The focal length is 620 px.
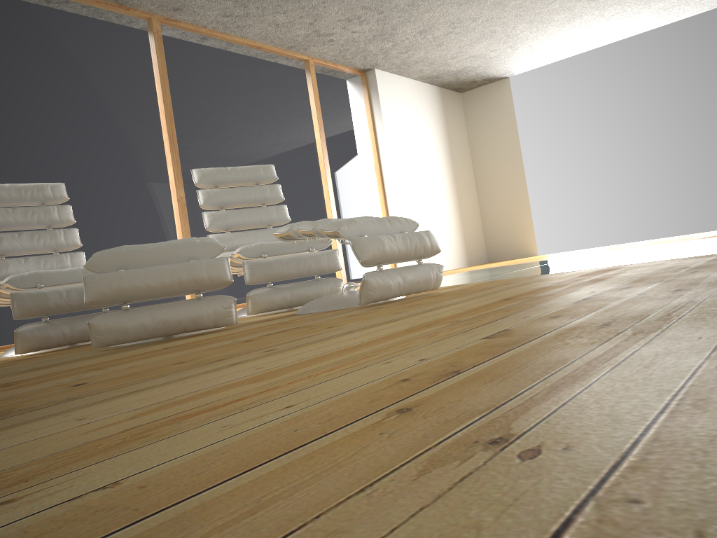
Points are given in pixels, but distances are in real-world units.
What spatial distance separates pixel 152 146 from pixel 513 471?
482 cm

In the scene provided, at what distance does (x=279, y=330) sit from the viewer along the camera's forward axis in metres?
2.09

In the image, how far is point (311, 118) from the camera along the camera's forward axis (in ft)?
21.0

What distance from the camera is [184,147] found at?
5.07 meters

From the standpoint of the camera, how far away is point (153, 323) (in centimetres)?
243

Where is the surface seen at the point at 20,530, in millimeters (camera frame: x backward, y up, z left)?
(-469, -212, 256)

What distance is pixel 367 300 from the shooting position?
2604mm

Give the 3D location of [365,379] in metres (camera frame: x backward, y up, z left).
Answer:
(-0.90, -0.19, -0.01)

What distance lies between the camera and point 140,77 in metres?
4.83

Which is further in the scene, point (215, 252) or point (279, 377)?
point (215, 252)

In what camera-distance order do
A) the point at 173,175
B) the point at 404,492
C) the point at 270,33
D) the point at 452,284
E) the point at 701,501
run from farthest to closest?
the point at 270,33 > the point at 173,175 > the point at 452,284 > the point at 404,492 > the point at 701,501

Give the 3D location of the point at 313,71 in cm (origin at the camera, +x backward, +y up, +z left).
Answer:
(-650, 188, 47)

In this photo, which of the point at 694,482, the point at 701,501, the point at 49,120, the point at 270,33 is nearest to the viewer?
the point at 701,501

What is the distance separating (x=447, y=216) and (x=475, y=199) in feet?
3.01

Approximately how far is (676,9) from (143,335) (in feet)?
22.2

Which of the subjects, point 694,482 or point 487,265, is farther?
point 487,265

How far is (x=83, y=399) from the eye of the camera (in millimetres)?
1132

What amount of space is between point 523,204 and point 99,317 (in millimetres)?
6880

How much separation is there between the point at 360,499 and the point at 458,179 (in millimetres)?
8182

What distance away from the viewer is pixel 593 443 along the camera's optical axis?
470mm

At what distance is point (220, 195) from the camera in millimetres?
3933

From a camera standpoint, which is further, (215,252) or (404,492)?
(215,252)

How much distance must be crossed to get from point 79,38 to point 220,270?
115 inches
